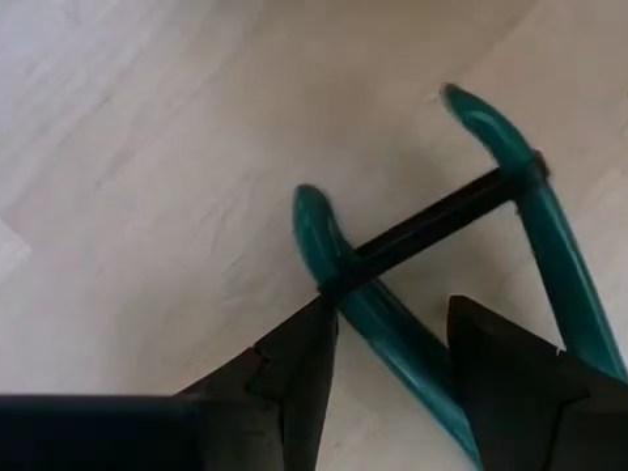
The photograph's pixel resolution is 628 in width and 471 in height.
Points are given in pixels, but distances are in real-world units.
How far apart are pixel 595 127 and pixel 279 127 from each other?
8.5cm

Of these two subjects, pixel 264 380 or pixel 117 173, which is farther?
pixel 117 173

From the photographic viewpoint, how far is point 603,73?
0.354ft

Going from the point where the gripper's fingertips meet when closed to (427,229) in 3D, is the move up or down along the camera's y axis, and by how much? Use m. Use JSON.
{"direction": "up", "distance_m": 0.022}

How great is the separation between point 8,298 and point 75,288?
0.051ft

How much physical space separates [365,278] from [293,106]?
47 millimetres

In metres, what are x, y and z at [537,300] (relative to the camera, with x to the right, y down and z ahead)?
(0.059, 0.017, 0.107)

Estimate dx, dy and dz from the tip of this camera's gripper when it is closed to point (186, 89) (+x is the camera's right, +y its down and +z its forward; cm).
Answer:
(-5.1, -5.6, 0.0)

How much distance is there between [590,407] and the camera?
0.05 metres

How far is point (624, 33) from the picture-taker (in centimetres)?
10.8

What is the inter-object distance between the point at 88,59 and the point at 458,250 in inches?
4.09

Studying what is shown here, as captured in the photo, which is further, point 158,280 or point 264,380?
point 158,280

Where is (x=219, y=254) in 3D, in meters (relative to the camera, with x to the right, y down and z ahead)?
(-0.023, 0.005, 0.108)

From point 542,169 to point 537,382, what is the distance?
0.06m

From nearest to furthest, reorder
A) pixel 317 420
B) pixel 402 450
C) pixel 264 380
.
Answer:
pixel 264 380, pixel 317 420, pixel 402 450

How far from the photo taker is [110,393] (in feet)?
0.35

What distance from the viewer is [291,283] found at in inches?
4.23

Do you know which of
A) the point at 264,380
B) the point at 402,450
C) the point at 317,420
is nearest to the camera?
the point at 264,380

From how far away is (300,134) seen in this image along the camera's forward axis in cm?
10.8

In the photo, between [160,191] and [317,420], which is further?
[160,191]

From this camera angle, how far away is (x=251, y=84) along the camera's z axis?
108 mm

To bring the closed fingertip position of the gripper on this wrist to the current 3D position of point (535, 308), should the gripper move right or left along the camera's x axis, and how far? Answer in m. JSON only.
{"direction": "right", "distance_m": 0.039}

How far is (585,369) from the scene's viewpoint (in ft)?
0.21

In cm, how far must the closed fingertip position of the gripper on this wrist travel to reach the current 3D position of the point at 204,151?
6.2

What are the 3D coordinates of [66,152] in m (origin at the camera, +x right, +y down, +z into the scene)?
(-0.060, -0.020, 0.108)

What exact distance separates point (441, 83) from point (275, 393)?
3.45 inches

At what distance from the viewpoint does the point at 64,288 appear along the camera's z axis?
10.8 cm
